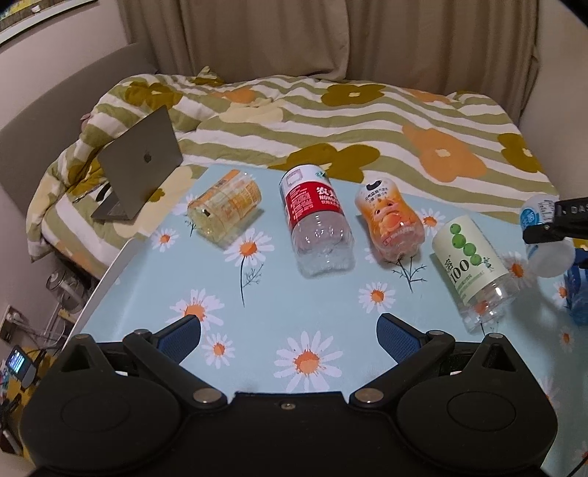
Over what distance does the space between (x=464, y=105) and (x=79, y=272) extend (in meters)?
1.902

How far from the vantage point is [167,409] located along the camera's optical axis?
0.171ft

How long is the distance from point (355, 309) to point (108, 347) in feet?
0.765

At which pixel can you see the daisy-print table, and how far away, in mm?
(265, 305), 285 mm

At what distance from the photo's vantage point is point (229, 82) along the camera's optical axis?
1.356 meters

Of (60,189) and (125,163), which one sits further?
(60,189)

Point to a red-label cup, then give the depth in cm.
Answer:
(316, 228), 27.6 cm

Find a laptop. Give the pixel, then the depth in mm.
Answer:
(140, 165), 629 mm

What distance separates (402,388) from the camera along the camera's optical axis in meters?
0.063

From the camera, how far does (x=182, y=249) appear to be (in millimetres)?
341

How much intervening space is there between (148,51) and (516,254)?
1.873 metres

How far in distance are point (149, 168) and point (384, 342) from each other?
29.41 inches

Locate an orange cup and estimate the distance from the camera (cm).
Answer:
[390, 228], 26.5 cm

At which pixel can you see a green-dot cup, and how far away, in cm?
[474,264], 22.4 cm

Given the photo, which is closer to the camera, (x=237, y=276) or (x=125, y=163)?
(x=237, y=276)

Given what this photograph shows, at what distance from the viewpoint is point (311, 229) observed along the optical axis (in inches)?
10.91

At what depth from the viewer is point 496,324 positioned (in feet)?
0.776

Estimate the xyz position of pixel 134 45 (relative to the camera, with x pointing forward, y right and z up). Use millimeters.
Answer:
(1023, -873, 1193)

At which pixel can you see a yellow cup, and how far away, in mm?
(224, 209), 307 mm

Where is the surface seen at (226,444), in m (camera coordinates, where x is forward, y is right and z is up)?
(0.045, -0.013, -0.039)

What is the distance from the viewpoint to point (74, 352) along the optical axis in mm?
71

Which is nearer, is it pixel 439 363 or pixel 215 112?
pixel 439 363

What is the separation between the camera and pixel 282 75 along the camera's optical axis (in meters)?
1.145
